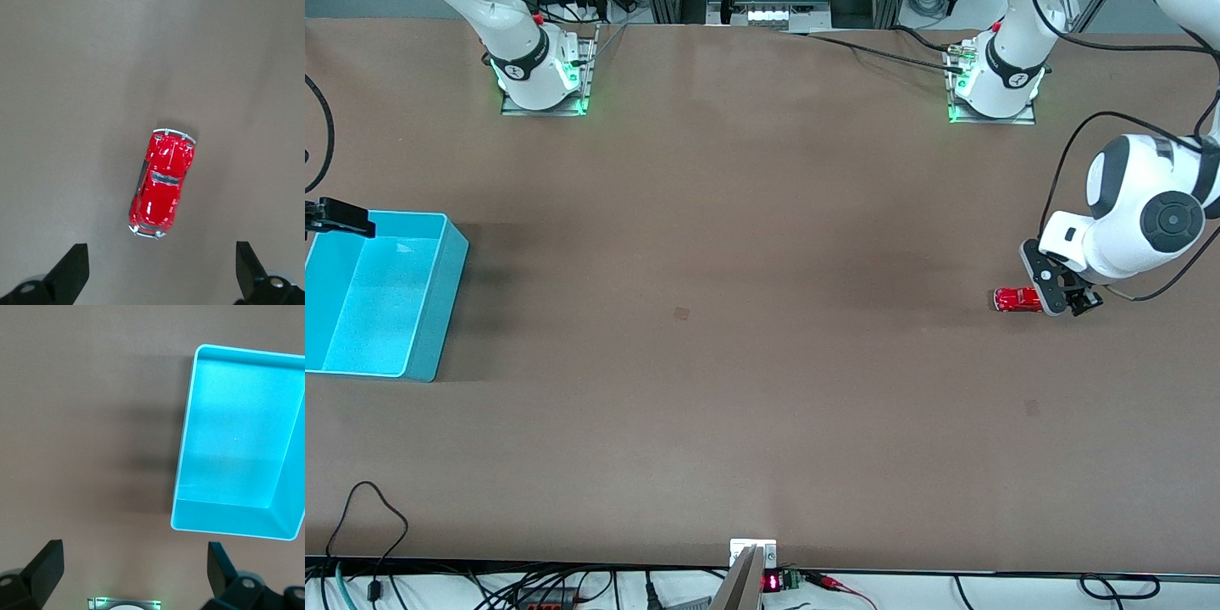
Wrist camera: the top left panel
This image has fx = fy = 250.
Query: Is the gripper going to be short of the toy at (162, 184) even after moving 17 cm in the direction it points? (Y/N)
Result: N
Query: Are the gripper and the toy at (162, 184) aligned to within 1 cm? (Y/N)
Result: N
